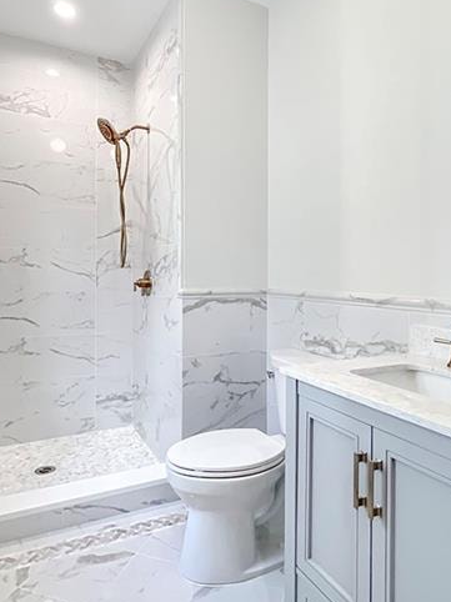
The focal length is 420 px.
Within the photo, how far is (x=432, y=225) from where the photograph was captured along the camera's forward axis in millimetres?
1406

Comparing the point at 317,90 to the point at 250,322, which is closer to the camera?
the point at 317,90

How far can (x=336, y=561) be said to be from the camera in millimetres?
1105

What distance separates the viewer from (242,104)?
2.14 metres

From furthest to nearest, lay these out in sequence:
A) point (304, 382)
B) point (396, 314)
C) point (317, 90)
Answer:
point (317, 90) → point (396, 314) → point (304, 382)

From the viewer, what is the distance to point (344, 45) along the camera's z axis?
171 centimetres

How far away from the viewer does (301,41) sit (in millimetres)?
1948

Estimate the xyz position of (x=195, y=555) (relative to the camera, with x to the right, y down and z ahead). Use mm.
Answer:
(-115, 958, 1681)

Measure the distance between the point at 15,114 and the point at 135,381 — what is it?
1904 mm

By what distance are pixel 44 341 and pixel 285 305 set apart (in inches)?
63.2

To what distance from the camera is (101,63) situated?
276 centimetres

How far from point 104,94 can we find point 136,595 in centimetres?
280

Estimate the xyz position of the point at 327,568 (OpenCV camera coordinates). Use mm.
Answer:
(262, 679, 1137)

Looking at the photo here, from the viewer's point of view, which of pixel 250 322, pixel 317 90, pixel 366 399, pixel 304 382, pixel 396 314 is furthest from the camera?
pixel 250 322

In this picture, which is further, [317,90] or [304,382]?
[317,90]

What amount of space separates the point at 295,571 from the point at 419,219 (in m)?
1.17

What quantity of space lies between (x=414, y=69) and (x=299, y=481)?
141 cm

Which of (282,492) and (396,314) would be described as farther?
(282,492)

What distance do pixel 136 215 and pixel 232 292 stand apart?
102cm

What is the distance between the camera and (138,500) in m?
2.11

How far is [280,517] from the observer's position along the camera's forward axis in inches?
79.3

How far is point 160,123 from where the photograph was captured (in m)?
2.28

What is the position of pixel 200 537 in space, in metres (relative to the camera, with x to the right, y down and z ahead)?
(-0.10, 0.89, 1.68)
